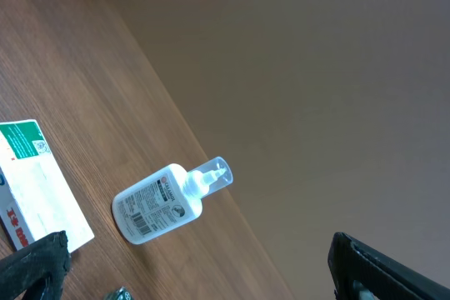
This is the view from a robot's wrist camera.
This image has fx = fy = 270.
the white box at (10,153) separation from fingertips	19 cm
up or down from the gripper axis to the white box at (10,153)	down
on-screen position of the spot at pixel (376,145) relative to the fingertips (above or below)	above
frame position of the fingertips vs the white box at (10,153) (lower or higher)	lower
